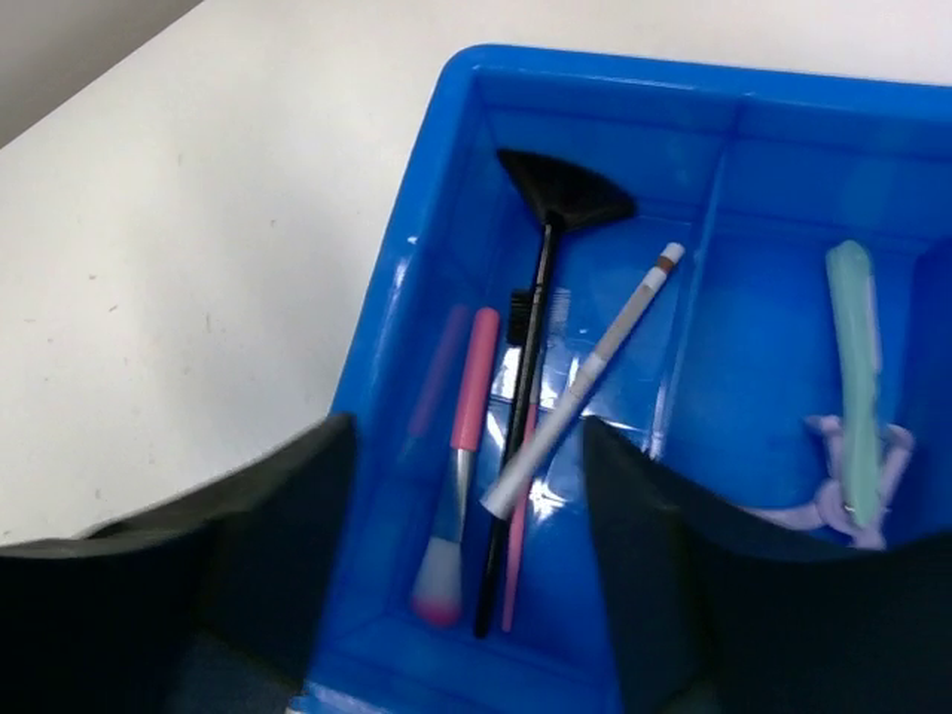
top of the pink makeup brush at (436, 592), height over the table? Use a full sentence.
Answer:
The top of the pink makeup brush at (436, 592) is 1.7 cm above the table.
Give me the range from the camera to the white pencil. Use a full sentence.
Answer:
The distance between the camera and the white pencil comes out to 20.5 cm.
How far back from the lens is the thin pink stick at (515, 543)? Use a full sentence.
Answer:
Looking through the camera, the thin pink stick at (515, 543) is about 21.6 cm away.
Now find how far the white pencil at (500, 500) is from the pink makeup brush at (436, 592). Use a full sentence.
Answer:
distance from the pink makeup brush at (436, 592) to the white pencil at (500, 500) is roughly 4.4 cm
